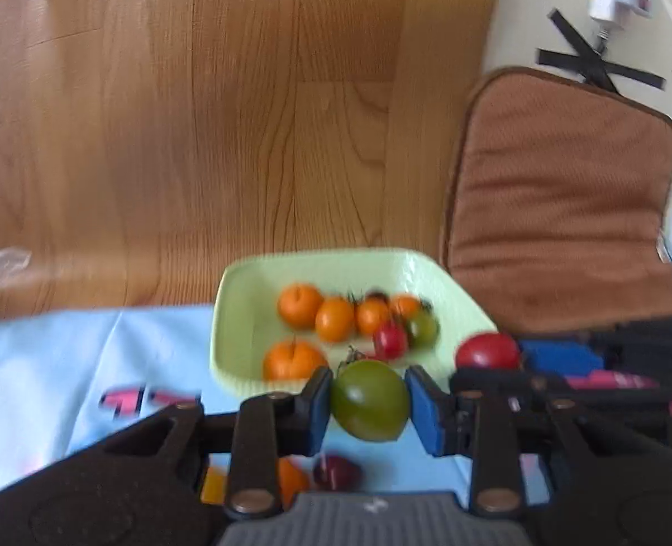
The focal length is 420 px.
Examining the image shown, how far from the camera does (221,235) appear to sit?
0.407 meters

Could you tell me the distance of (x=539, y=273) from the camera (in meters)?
0.419

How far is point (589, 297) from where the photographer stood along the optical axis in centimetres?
37.2

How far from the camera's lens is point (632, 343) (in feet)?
0.472

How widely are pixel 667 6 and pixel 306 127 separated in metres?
0.381

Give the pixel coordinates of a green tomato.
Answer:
(370, 401)

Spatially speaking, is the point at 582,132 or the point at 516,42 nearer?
the point at 516,42

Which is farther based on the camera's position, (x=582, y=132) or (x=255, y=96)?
(x=582, y=132)

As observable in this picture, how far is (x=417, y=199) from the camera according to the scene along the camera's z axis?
42.4cm

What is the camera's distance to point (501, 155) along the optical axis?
1.295ft

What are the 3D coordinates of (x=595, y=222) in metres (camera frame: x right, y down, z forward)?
(0.326, -0.066, 0.451)

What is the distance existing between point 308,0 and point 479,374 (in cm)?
31.4

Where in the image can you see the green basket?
(242, 320)

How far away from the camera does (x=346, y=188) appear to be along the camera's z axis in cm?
40.7

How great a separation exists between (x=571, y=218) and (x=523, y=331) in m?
0.207

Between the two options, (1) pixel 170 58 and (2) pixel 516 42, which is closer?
(1) pixel 170 58

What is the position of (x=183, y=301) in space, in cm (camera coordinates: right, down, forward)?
(-14.8, 2.7, 38.4)

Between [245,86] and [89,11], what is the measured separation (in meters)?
0.173

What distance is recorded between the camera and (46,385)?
25.6 centimetres
